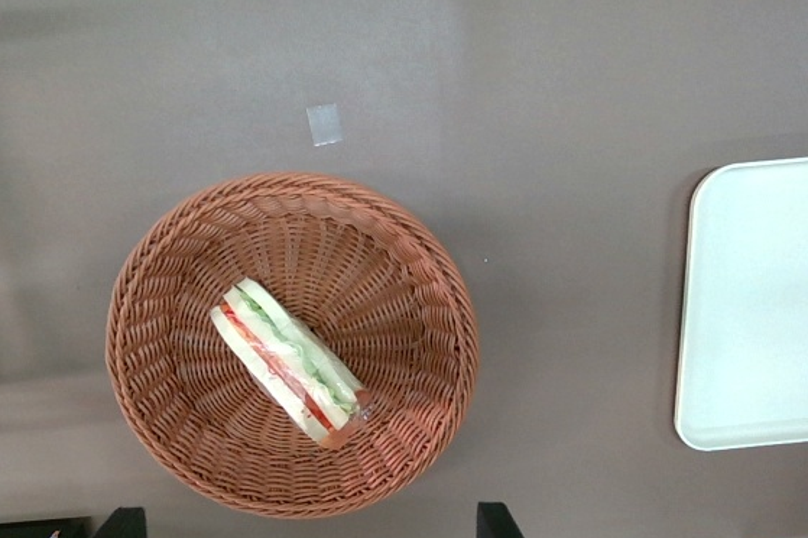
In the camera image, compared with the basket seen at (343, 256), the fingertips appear lower.
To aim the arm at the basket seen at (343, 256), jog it 0.01 m right and 0.04 m up.
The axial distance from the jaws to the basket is 0.32 m.
